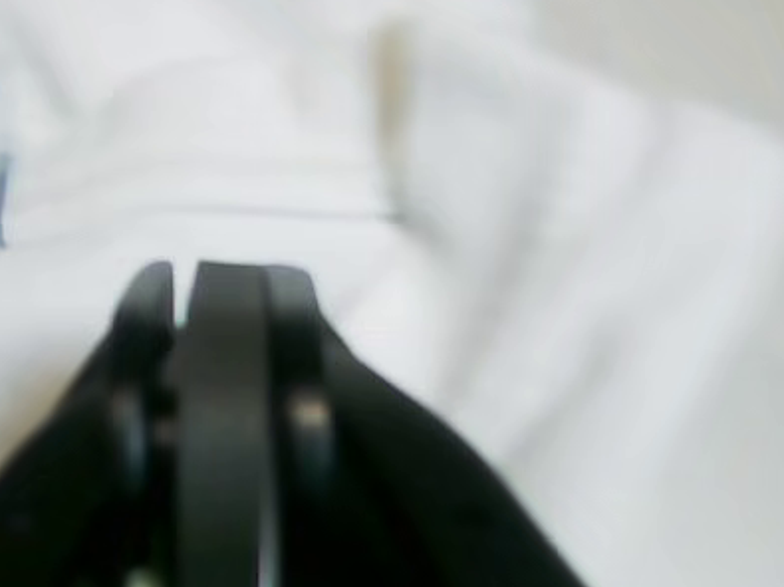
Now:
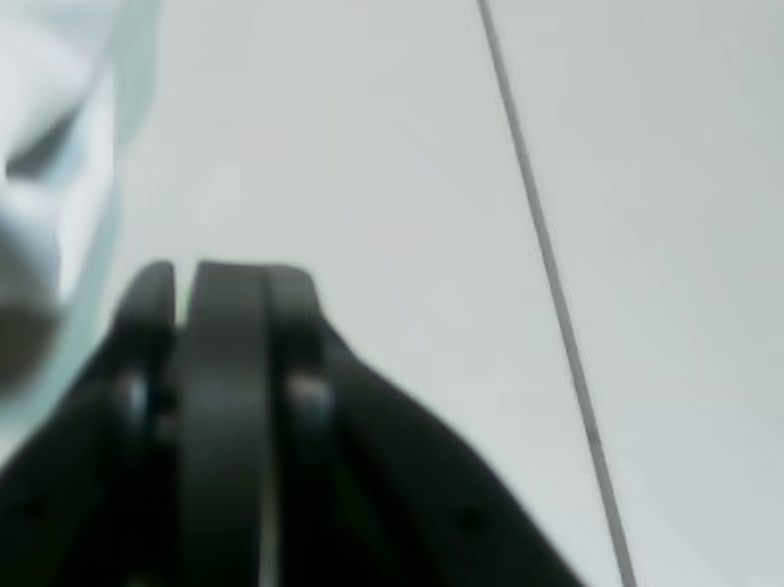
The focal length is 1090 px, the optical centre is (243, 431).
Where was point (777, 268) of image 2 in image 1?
out of view
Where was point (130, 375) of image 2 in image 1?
on the gripper
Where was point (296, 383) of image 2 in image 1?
on the gripper
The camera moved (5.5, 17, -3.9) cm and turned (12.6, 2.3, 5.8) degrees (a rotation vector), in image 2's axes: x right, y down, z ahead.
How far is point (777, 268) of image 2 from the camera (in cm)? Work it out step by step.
In image 1: out of view, so can't triangulate
Estimated depth ≈ 15.9 cm
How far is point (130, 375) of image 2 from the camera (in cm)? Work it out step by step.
In image 1: it moves with the camera, so can't triangulate
Estimated depth ≈ 9.9 cm
